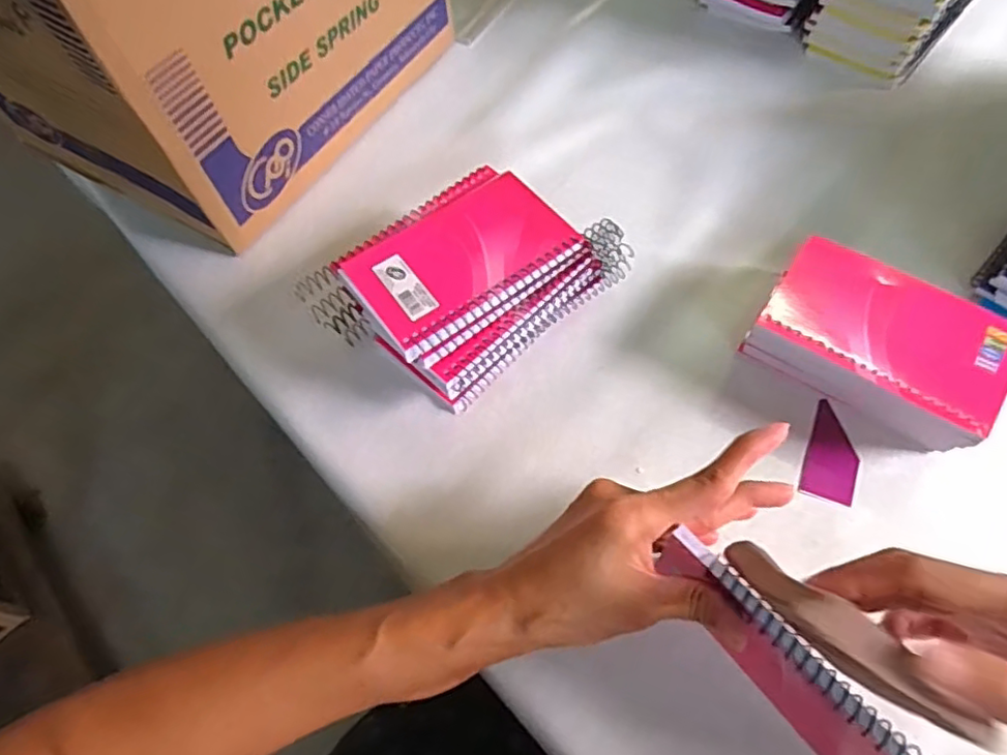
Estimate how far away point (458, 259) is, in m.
0.40
